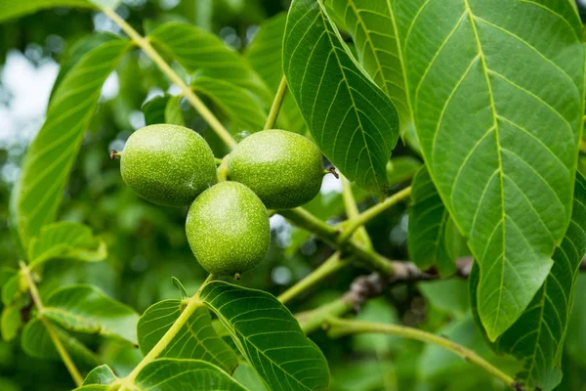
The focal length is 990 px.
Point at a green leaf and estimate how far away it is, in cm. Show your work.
Location: (62, 140)
Endpoints: (19, 236), (106, 42)
Size in pixels = sqrt((106 - 19)^2 + (236 - 42)^2) = 213 px
Real size: about 12.8 cm
Distance from the camera = focal length * real size / size in pixels = 990 * 12.8 / 213 = 59.5 cm
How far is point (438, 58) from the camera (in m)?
0.38
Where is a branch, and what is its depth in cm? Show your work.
Location: (173, 77)
Endpoints: (104, 7), (235, 145)
Size in pixels = sqrt((235 - 104)^2 + (145 - 7)^2) = 190 px
Real size: about 10.9 cm
Distance from the camera = focal length * real size / size in pixels = 990 * 10.9 / 190 = 56.8 cm
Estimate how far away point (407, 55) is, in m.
0.38
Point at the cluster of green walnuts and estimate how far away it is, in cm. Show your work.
Location: (223, 187)
Endpoints: (121, 171), (309, 200)
Size in pixels = sqrt((309 - 121)^2 + (200 - 171)^2) = 190 px
Real size: about 8.6 cm
Distance from the camera = focal length * real size / size in pixels = 990 * 8.6 / 190 = 44.8 cm
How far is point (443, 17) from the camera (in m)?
0.39
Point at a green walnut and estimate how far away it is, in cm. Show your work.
Location: (167, 164)
Endpoints: (119, 154), (215, 174)
Size in pixels = sqrt((215 - 119)^2 + (174 - 154)^2) = 98 px
Real size: about 4.4 cm
Distance from the camera = focal length * real size / size in pixels = 990 * 4.4 / 98 = 44.4 cm
